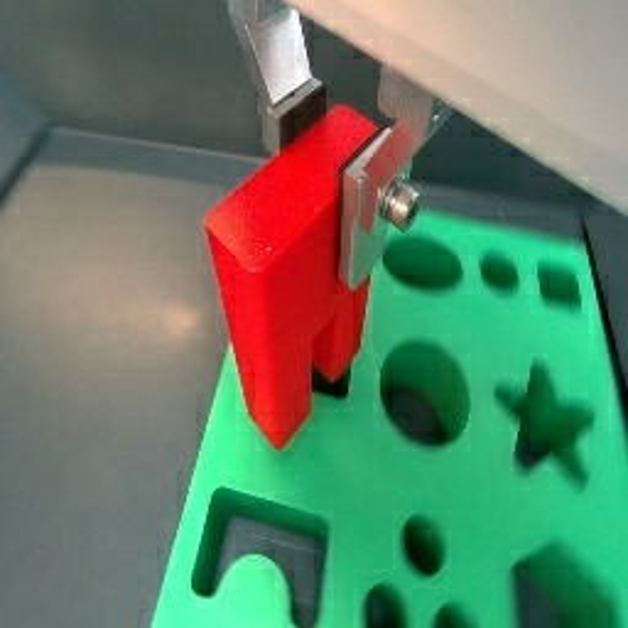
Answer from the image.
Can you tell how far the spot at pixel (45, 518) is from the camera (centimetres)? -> 23.9 cm
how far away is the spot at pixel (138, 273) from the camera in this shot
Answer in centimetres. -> 32.2 cm
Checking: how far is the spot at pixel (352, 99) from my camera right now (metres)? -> 0.336 m
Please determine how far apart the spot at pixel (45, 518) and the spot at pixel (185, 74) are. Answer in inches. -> 11.3 in
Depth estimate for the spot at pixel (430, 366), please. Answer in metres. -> 0.250 m
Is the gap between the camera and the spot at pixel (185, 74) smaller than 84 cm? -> yes
